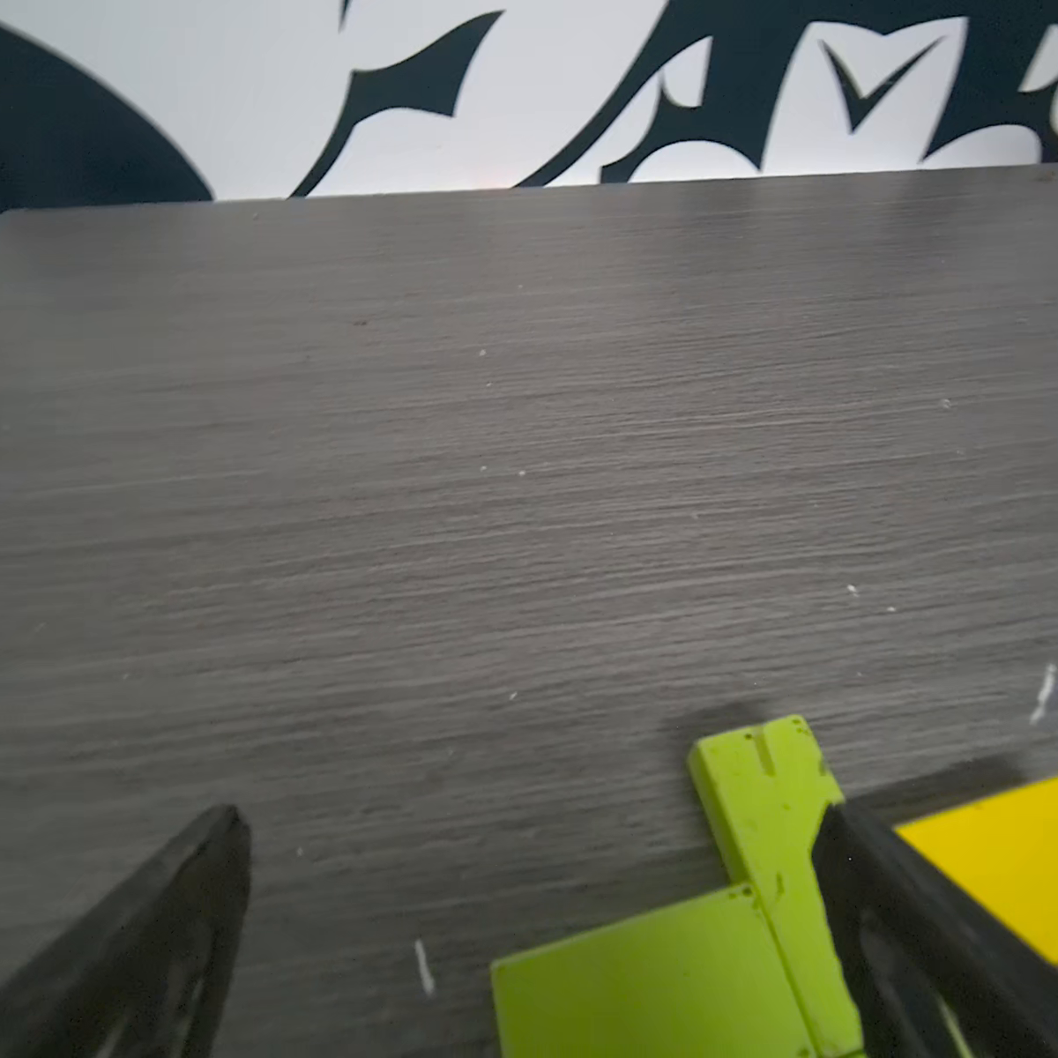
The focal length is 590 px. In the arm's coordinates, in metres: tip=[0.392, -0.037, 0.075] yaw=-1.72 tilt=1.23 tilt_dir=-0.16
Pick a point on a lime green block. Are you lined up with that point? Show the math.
Lime green block: at (657, 986)
Where the gripper would land, going straight down: (523, 926)
Error right in the picture ≈ 0.028 m
Error up in the picture ≈ -0.012 m
Picture right, in the arm's axes = (cos(yaw), sin(yaw)) = (cos(-1.72), sin(-1.72)) = (-0.149, -0.989)
Picture up, in the arm's axes = (-sin(yaw), cos(yaw)) = (0.989, -0.149)
Move = error right × picture right + error up × picture up = 0.028 × (-0.149, -0.989) + (-0.012) × (0.989, -0.149) = (-0.016, -0.026) m
New position = tip + move = (0.392, -0.037) + (-0.016, -0.026) = (0.376, -0.063) m
Length of the move = √((-0.016)² + (-0.026)²) = 0.031 m
Lined up (within 0.02 m)? 0.031 ≥ 0.02, so no
